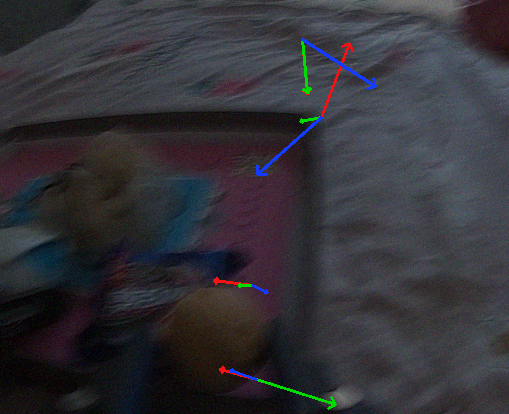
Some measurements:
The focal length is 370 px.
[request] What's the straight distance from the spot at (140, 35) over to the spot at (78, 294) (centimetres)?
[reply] The straight-line distance between the spot at (140, 35) and the spot at (78, 294) is 58.8 centimetres.
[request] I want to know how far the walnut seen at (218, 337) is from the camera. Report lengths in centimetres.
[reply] The camera's distance to the walnut seen at (218, 337) comes out to 10.0 centimetres.
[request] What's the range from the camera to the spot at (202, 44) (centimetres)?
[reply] The distance from the camera to the spot at (202, 44) is 53.6 centimetres.
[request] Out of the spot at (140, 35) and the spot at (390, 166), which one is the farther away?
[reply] As for the spot at (140, 35) and the spot at (390, 166), the farther away is the spot at (140, 35).
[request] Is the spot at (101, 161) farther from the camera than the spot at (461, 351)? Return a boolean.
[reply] true
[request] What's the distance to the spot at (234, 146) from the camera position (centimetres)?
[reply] The camera sees the spot at (234, 146) at a depth of 28.9 centimetres.
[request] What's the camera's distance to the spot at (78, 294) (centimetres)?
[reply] The distance from the camera to the spot at (78, 294) is 17.4 centimetres.
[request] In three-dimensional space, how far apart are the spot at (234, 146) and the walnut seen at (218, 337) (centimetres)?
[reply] As the crow flies, the spot at (234, 146) to the walnut seen at (218, 337) is 20.7 centimetres.
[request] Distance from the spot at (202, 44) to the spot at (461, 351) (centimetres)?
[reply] The Euclidean distance from the spot at (461, 351) to the spot at (202, 44) measures 53.8 centimetres.
